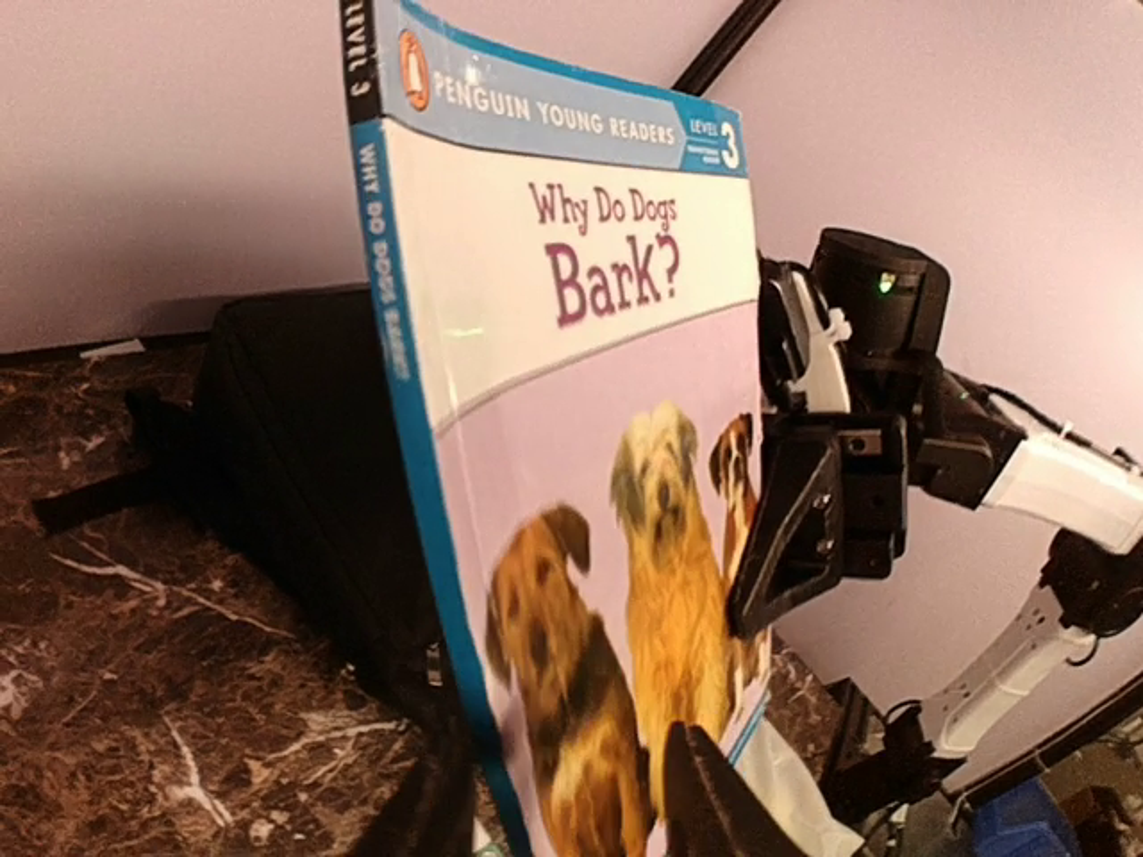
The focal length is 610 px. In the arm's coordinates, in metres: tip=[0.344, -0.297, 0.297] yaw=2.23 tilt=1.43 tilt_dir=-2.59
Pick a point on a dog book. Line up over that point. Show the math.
Dog book: pixel (558, 218)
Where the gripper would land: (539, 773)
Error right in the picture ~ -0.041 m (as if seen from straight overhead; perspective puts the point's pixel right of the landing spot)
Error up in the picture ~ 0.065 m
Picture right, in the arm's axes = (cos(yaw), sin(yaw)) = (cos(2.23), sin(2.23)) = (-0.612, 0.790)
Picture up, in the arm's axes = (-sin(yaw), cos(yaw)) = (-0.790, -0.612)
Move = error right * picture right + error up * picture up = -0.041 * (-0.612, 0.790) + 0.065 * (-0.790, -0.612) = (-0.026, -0.072) m
Goal = tip + move = (0.344, -0.297) + (-0.026, -0.072) = (0.318, -0.369) m
Length of the move = sqrt((-0.026)**2 + (-0.072)**2) = 0.077 m
Lined up already (within 0.02 m)? 0.077 >= 0.02, so no
